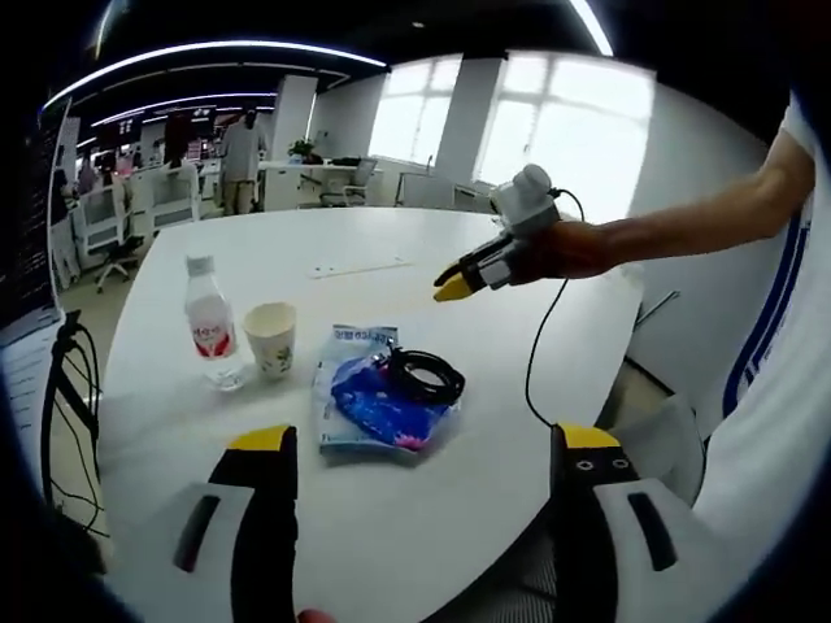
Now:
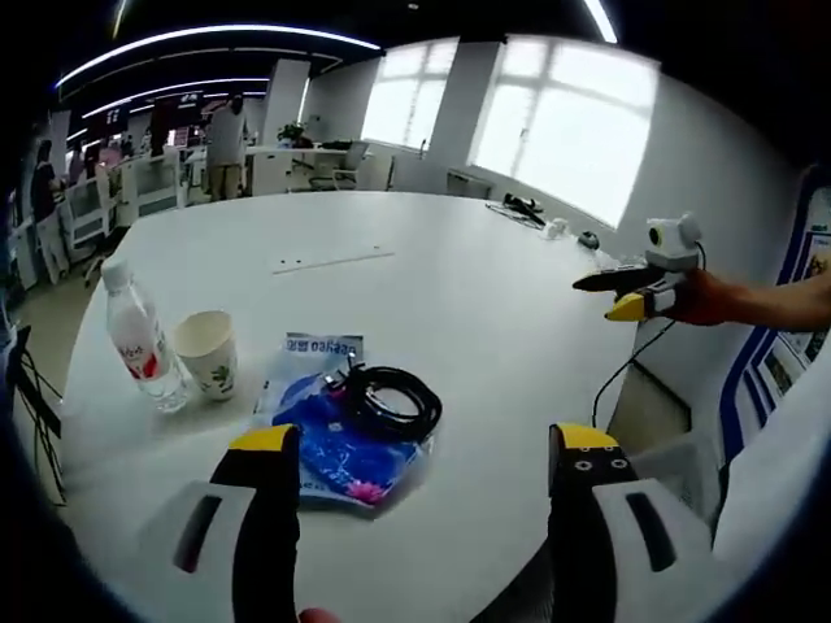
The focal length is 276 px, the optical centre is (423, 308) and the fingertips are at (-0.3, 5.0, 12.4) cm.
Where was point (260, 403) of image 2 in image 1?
[316, 378]
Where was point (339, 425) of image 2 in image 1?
[384, 393]
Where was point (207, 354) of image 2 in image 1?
[279, 334]
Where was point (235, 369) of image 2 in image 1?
[293, 352]
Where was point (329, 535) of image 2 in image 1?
[374, 481]
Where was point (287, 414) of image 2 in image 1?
[342, 386]
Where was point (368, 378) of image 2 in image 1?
[405, 359]
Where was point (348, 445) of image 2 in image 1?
[393, 408]
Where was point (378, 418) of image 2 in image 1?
[417, 386]
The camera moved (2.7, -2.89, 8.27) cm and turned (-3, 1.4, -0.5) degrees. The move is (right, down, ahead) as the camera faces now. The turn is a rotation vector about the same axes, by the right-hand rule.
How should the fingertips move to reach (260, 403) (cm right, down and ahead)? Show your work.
Match in image 1: (316, 378)
Lens distortion: too large to triangulate
Depth ≈ 23.9 cm
Right of the camera ≈ -17.0 cm
Down from the camera ≈ 9.8 cm
From the fingertips = (right, down, depth) − fingertips = (-17.0, 9.8, 23.9) − (-0.3, 5.0, 12.4) = (-16.7, 4.8, 11.5) cm
Between the fingers? no
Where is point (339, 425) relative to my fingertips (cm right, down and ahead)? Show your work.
Match in image 1: (384, 393)
Lens distortion: too large to triangulate
Depth ≈ 24.2 cm
Right of the camera ≈ -8.1 cm
Down from the camera ≈ 11.3 cm
From the fingertips = (right, down, depth) − fingertips = (-8.1, 11.3, 24.2) − (-0.3, 5.0, 12.4) = (-7.8, 6.3, 11.8) cm
Between the fingers? no
